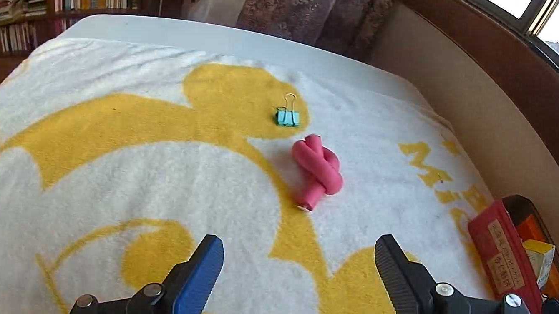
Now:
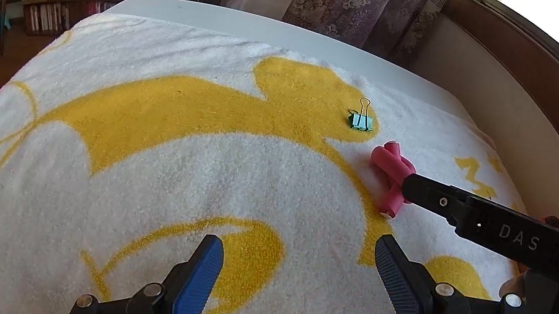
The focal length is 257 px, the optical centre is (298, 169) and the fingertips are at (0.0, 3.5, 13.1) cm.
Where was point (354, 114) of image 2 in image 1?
[279, 111]
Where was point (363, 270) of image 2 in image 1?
[275, 264]
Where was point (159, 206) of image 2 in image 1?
[91, 212]
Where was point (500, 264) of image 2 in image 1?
[451, 251]
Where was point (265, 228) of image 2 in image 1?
[177, 226]
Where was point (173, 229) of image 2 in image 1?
[102, 231]
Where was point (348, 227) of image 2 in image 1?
[261, 222]
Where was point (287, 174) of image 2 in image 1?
[203, 176]
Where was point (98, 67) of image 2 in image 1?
[49, 93]
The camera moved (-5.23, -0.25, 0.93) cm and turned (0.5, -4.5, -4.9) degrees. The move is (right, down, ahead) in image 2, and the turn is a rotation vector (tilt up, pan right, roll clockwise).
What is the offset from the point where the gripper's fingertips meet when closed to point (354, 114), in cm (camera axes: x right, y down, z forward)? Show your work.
Match in image 1: (279, 111)
Lens distortion: small
With the camera's turn undone = (279, 111) rotated by (-0.5, 4.5, 4.9) degrees = (304, 113)
Disparity in x = 304 - 354 = -50 px
Pixels from centre = 304 - 298 = 6 px
Depth = (focal length * move right - pixels from centre * move ahead) / disparity = (257 * (-5.23) - 6 * 0.93) / (-50) = (-1344.11 - 5.58) / (-50) = -1349.69 / (-50) = 27.0 cm
Right of the camera: about 6.0 cm
Down from the camera: about -6.0 cm
From the fingertips = (right, down, depth) - fingertips = (6.0, -6.0, 27.0) - (0.0, 3.5, 13.1) = (6.0, -9.5, 13.9) cm
Between the fingers? no
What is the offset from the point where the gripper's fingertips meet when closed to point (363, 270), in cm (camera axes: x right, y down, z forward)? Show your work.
Match in image 1: (275, 264)
Lens distortion: too large to triangulate
Estimated depth: about 16.1 cm
Right of the camera: about 4.4 cm
Down from the camera: about 6.8 cm
From the fingertips = (right, down, depth) - fingertips = (4.4, 6.8, 16.1) - (0.0, 3.5, 13.1) = (4.4, 3.3, 3.0) cm
Between the fingers? no
